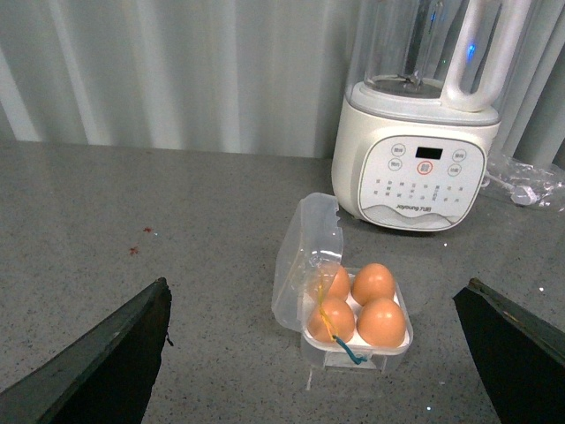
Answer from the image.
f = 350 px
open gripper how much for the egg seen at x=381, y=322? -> 4.1 centimetres
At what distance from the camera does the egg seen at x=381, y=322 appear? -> 30.2 centimetres
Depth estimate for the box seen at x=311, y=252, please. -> 25.0 centimetres
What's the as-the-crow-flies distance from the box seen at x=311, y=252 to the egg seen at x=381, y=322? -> 10.7 centimetres
